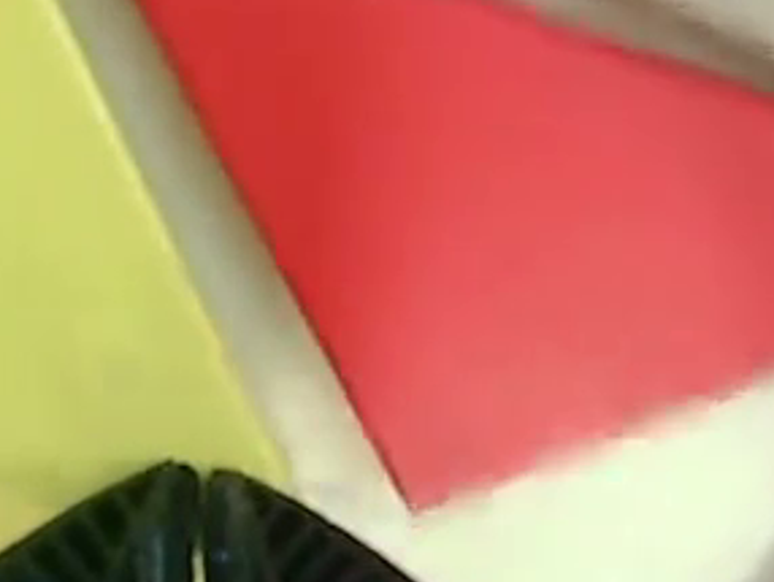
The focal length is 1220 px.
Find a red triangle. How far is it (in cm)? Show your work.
Position in the image: (534, 231)
Opposite edges: (424, 507), (594, 39)
Size in pixels = √((594 − 424)² + (507 − 39)²) = 498 px
Real size ≈ 4.7 cm
Distance = focal length × real size ÷ size in pixels = 1220 × 4.7 ÷ 498 = 11.5 cm
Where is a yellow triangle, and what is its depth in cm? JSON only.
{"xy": [4, 347], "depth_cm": 11.4}
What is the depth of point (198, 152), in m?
0.11
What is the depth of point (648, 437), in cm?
12.5
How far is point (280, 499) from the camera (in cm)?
11.3
